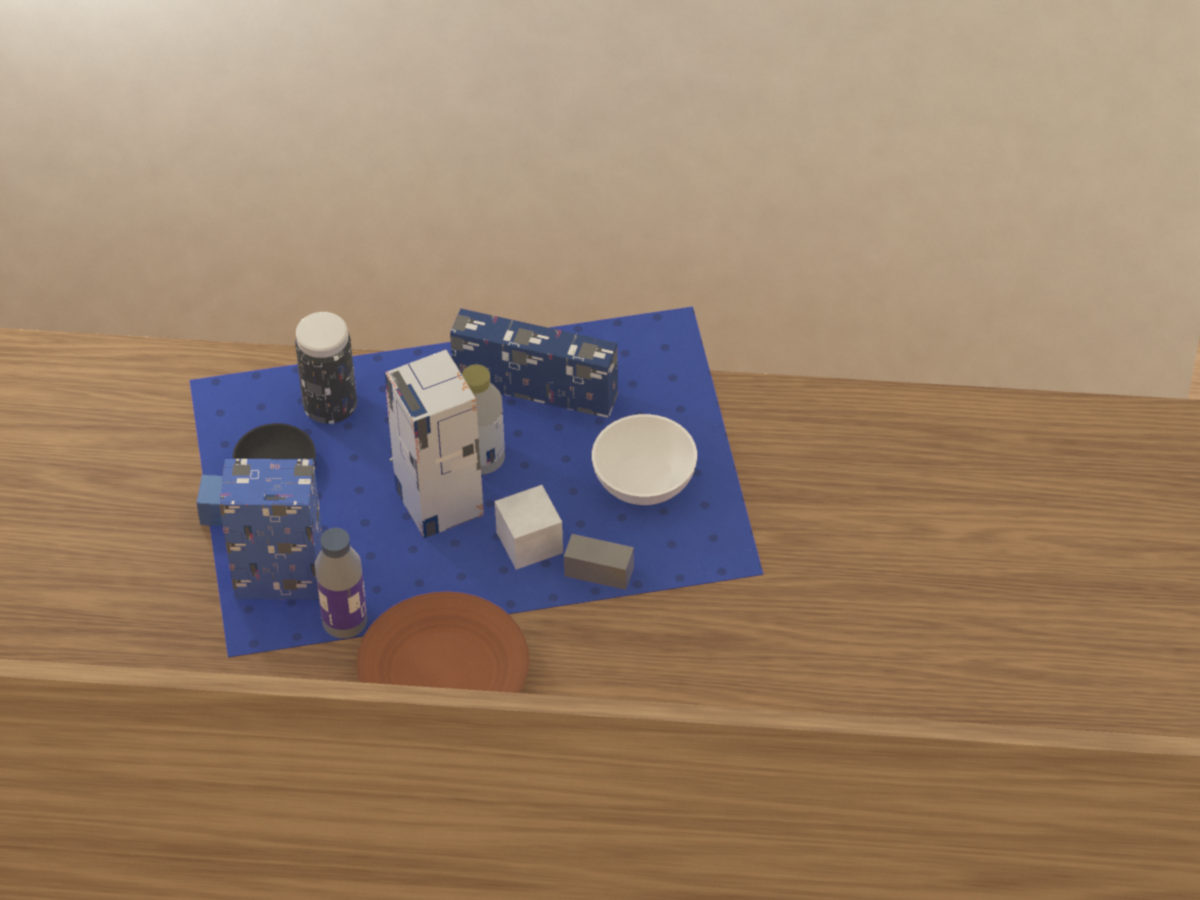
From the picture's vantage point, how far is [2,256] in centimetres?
435.1

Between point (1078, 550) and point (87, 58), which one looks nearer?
point (1078, 550)

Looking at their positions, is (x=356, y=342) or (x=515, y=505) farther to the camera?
(x=356, y=342)

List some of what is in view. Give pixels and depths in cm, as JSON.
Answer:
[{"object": "box", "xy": [538, 361], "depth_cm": 380.6}]

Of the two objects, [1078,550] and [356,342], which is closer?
[1078,550]

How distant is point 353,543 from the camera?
3743mm

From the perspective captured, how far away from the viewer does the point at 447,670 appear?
363.1 centimetres

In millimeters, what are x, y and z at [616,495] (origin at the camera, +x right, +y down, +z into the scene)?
(18, 49, 3739)

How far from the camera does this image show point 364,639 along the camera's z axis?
11.923ft

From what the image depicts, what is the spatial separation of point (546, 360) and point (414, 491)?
8.77 inches

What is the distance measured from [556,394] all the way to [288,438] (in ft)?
0.988

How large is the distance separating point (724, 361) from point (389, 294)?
1.421ft

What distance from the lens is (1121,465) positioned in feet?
12.459

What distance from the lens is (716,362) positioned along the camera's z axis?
14.393ft

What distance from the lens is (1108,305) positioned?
13.897 feet

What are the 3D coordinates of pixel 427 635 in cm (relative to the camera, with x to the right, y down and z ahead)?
(-18.3, 19.7, 366.0)

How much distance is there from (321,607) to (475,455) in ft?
0.755

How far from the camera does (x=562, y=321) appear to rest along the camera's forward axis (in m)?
4.352
